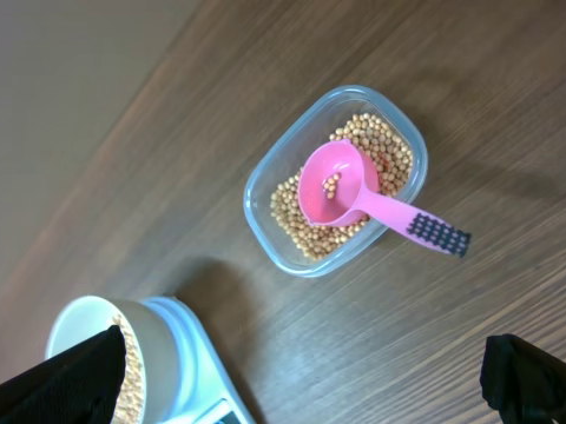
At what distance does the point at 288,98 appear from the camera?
0.428 meters

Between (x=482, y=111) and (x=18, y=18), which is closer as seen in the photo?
(x=482, y=111)

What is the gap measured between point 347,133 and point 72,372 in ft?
0.996

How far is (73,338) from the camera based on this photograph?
0.462m

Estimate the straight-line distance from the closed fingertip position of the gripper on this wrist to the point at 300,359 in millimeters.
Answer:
321

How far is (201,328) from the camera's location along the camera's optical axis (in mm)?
452

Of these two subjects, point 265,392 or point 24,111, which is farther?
point 24,111

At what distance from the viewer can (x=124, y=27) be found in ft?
1.619

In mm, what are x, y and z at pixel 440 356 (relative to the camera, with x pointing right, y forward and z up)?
(136, 320, -125)

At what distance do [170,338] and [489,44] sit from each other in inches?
16.75

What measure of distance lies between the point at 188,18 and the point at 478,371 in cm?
53.7

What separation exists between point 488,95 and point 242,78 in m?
0.279

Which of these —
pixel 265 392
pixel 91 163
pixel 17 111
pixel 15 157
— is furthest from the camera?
pixel 91 163

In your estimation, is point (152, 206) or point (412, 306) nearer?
point (412, 306)

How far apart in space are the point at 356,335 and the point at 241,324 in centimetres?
14.0

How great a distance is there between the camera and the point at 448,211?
0.326 metres

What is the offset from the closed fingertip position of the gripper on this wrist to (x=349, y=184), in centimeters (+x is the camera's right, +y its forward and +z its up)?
(5.4, 24.6, 6.0)

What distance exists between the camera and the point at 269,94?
1.452ft

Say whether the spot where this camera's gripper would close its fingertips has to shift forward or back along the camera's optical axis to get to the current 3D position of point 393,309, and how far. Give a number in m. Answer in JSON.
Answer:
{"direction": "forward", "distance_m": 0.250}

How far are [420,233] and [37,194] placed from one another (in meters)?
0.605

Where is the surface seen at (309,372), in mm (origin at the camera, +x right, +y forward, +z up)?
(28, 386, -163)

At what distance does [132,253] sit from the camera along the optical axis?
54.8cm

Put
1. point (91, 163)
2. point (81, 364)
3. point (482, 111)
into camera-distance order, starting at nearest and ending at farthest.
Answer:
point (81, 364) → point (482, 111) → point (91, 163)

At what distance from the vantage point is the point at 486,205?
31.0 centimetres

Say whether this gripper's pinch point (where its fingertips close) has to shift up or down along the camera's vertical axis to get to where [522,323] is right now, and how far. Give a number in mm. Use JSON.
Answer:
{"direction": "down", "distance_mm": 54}

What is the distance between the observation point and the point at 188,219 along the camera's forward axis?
0.495 m

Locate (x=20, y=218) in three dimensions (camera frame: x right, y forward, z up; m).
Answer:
(-0.422, 0.644, -0.010)
